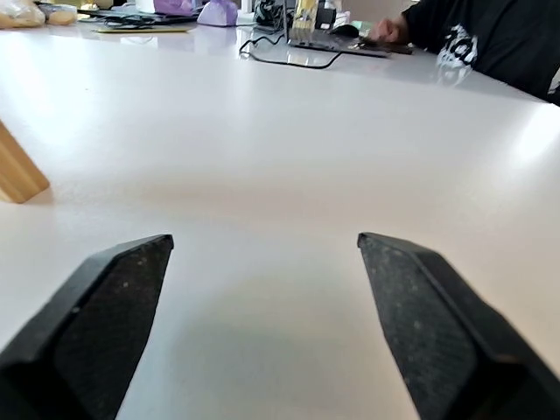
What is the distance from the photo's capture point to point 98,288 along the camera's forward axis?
0.200 feet

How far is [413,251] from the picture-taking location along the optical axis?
70mm

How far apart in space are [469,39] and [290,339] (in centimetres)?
89.1

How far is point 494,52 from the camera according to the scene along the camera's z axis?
1.983 feet

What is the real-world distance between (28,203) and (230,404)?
5.46 inches

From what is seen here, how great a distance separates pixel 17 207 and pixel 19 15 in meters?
0.570

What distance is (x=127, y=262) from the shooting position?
0.233 ft

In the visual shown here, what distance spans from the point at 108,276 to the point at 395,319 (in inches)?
2.96

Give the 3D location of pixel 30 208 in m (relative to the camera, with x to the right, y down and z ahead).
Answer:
(-0.120, -0.008, 0.130)

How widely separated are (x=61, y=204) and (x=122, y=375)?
104 millimetres

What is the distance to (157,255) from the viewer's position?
90 mm

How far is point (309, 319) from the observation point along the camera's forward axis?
0.097 m

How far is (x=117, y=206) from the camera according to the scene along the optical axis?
13.5cm

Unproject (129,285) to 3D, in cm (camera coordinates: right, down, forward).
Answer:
(-4.0, 1.7, 7.4)

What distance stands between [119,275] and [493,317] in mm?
86

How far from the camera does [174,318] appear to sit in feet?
0.304

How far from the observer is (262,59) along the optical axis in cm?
43.8

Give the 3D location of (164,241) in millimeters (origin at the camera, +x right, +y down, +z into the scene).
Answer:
(-40, 6, 96)
